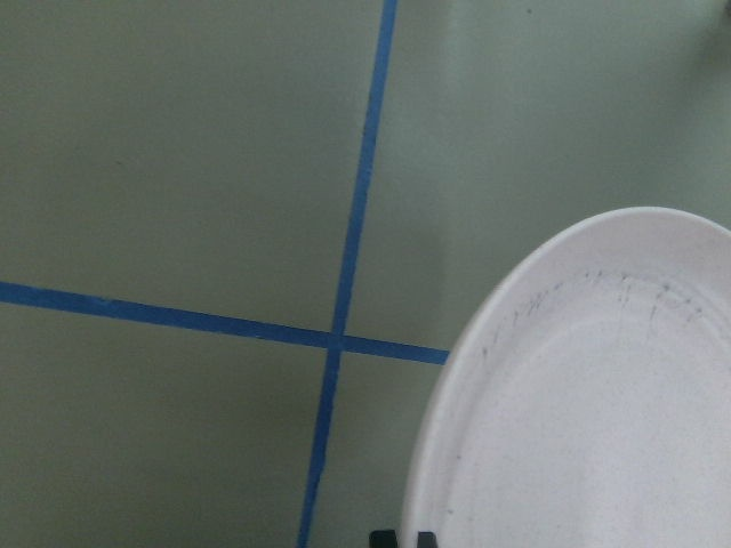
How far away does the spot at 593,321 sit from the point where this was shot? Measure in inches. Number only.
8.5
Depth to the spot at 118,143, please. Measure in inches. Number only.
11.8
Which one is closer up, the spot at 410,361 or the spot at 144,458?
spot at 144,458
Estimate the true distance between the spot at 144,458 and the spot at 593,321. Measure in inches. Number only.
9.5
How far is the spot at 246,488 from me, looking through this camera? Measure in inches. Number only.
12.2
Give me the depth of the spot at 361,470. Measure in inches. Number only.
13.3
